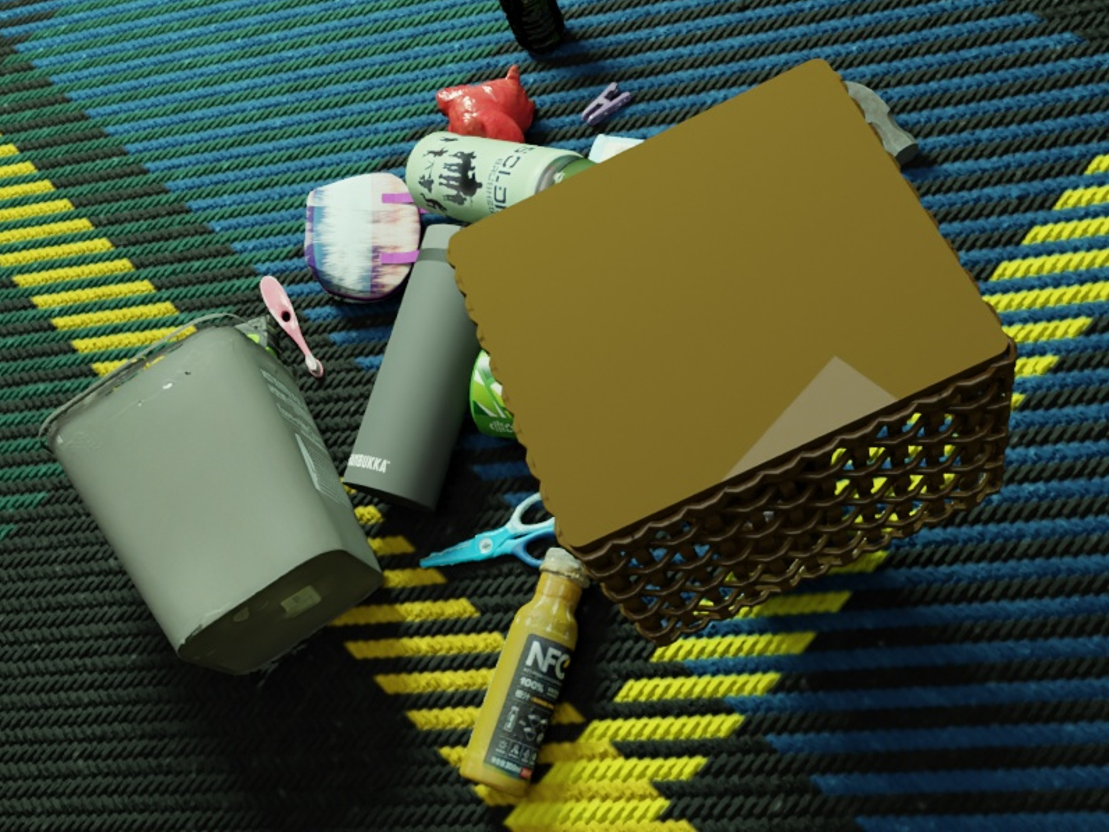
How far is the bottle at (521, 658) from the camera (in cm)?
99.2
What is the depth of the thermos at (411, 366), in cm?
110.4
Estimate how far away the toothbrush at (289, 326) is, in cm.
122.1
